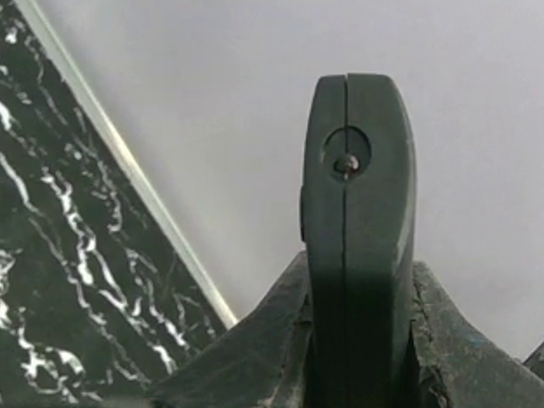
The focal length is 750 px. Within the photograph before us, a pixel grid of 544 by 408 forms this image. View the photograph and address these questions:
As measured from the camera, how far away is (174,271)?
0.819 m

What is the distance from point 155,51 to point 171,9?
0.051m

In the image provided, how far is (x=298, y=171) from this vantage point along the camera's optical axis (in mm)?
847

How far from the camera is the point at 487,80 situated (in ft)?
2.428

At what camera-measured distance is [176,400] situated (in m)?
0.081

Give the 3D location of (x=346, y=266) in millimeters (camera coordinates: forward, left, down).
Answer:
(87, -9, 7)

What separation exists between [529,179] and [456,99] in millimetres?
114

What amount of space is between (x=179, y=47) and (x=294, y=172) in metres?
0.187

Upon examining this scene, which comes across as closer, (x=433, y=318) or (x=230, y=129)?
(x=433, y=318)

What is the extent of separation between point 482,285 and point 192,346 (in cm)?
31.9

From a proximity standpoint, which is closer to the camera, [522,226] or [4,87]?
[4,87]

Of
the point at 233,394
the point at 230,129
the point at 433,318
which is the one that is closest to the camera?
the point at 233,394

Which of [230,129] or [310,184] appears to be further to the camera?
[230,129]

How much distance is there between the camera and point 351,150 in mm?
92

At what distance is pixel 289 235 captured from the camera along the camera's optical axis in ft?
2.882

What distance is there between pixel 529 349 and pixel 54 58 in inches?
23.77

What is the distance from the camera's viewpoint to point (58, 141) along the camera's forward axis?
76.0cm

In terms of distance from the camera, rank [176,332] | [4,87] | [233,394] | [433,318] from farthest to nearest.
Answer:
[176,332]
[4,87]
[433,318]
[233,394]

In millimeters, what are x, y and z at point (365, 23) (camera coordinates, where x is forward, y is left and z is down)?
(765, -98, -187)

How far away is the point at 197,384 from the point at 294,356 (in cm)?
1.4

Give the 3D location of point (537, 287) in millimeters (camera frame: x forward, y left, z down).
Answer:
(794, -291, 92)

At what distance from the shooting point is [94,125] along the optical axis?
82.2cm

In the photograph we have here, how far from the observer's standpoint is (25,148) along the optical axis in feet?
2.359
